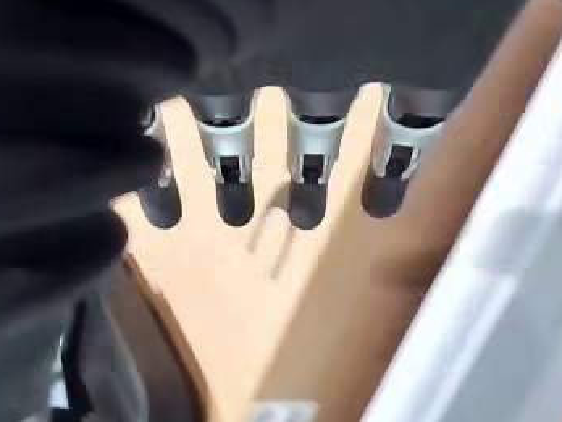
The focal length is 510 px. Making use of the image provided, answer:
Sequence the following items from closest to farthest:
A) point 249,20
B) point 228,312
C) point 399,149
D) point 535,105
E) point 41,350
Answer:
point 249,20, point 41,350, point 399,149, point 535,105, point 228,312

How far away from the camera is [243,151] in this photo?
0.160 m

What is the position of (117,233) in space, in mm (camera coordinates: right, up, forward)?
(-27, -4, 82)

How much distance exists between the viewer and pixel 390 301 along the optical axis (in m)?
0.251

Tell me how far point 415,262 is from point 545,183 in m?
0.063

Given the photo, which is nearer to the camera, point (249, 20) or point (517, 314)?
point (249, 20)

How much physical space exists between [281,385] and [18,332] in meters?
0.188

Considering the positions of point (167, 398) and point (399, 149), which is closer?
point (399, 149)

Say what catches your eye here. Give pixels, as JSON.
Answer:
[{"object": "cardboard box", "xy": [283, 325]}]

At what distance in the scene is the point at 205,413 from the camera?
0.280 meters

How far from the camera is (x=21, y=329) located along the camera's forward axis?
0.078 metres

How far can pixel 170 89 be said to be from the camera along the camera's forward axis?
6.8 cm

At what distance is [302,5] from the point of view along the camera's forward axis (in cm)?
7.0

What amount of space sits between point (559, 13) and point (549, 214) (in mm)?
77

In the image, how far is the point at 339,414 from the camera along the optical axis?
10.80 inches

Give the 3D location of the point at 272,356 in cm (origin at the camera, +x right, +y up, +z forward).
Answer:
(-0.4, -7.1, 24.4)

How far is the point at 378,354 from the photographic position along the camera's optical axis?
264 millimetres
